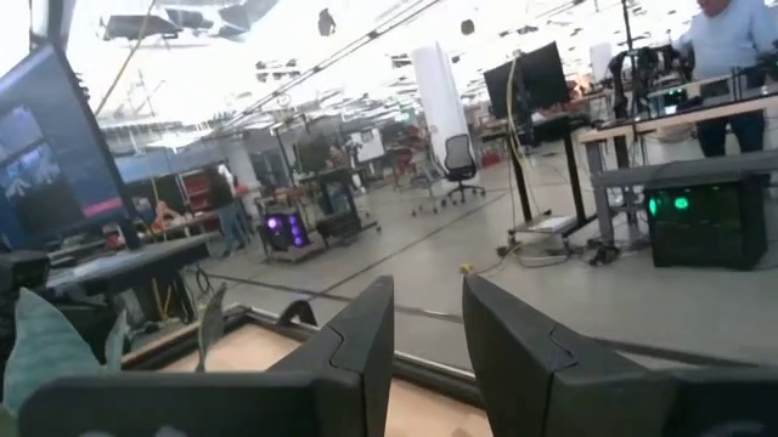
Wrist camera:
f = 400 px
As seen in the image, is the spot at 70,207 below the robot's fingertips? No.
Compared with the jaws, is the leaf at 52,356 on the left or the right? Should be left.
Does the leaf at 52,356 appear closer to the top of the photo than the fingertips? No.
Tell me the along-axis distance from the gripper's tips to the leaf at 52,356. 8.1 cm more.
